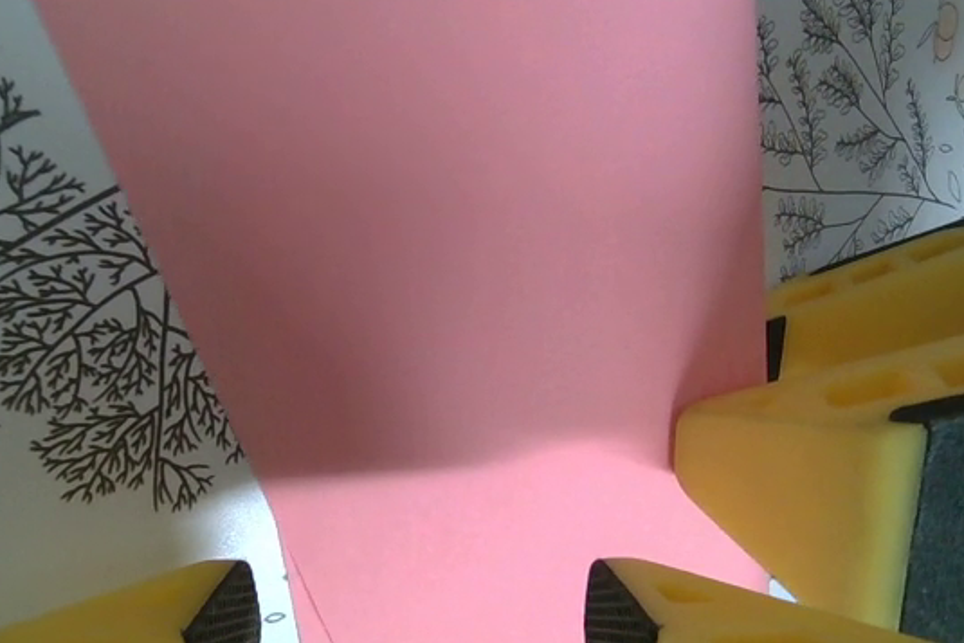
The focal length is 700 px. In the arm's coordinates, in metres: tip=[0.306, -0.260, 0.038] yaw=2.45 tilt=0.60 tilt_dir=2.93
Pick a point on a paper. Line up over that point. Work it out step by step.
Paper: pixel (399, 130)
Going straight down, the gripper lands at: (355, 533)
Gap right in the picture ≈ 0.006 m
Gap up in the picture ≈ 0.061 m
Picture right, in the arm's axes = (cos(yaw), sin(yaw)) = (cos(2.45), sin(2.45)) = (-0.770, 0.638)
Picture up, in the arm's axes = (-sin(yaw), cos(yaw)) = (-0.638, -0.770)
Move = gap right * picture right + gap up * picture up = 0.006 * (-0.770, 0.638) + 0.061 * (-0.638, -0.770) = (-0.044, -0.043) m
New position = tip + move = (0.306, -0.260) + (-0.044, -0.043) = (0.262, -0.303) m
Distance to move = sqrt((-0.044)^2 + (-0.043)^2) = 0.062 m
Lined up before moving (within 0.02 m)? 0.062 >= 0.02, so no
